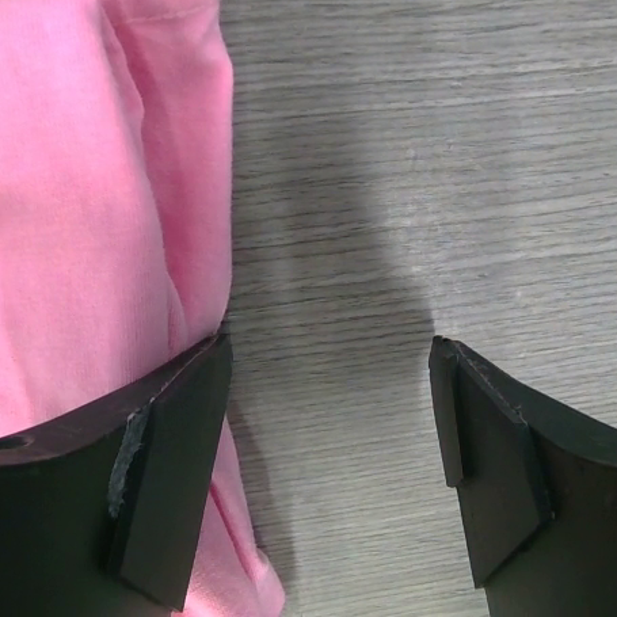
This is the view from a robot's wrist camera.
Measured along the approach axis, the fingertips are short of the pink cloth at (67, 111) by 2.2 cm.
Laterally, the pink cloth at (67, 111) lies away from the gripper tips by 5.7 cm to the left.
